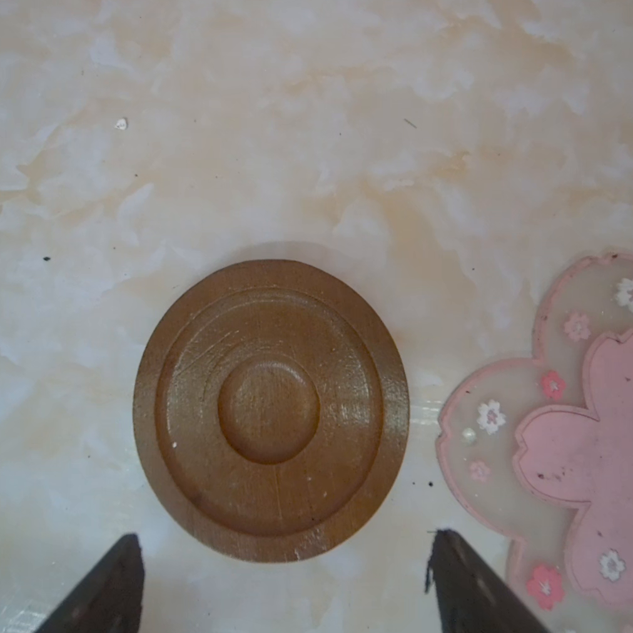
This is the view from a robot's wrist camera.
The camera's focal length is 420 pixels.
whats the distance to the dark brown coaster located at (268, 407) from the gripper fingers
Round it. 3 inches away.
